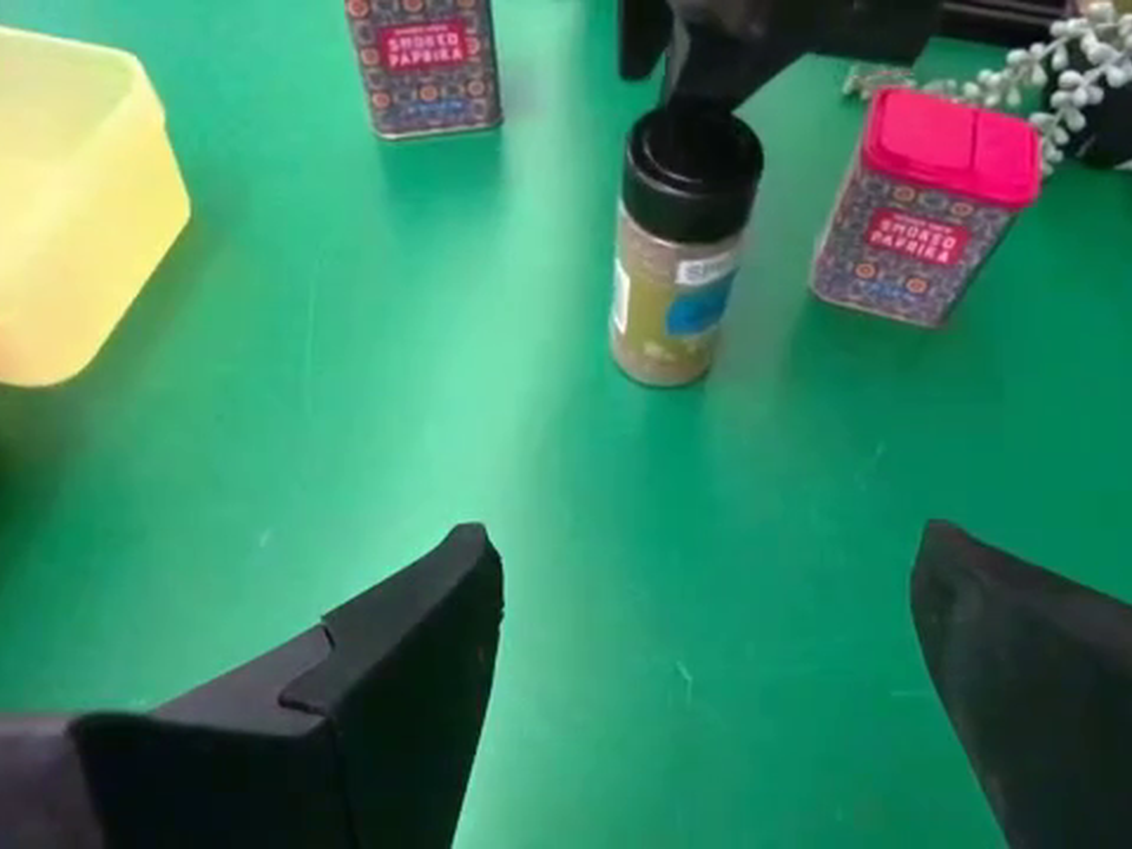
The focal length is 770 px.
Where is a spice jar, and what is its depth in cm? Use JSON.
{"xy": [692, 163], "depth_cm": 23.5}
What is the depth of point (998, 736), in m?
0.084
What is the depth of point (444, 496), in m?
0.285
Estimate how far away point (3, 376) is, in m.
0.280
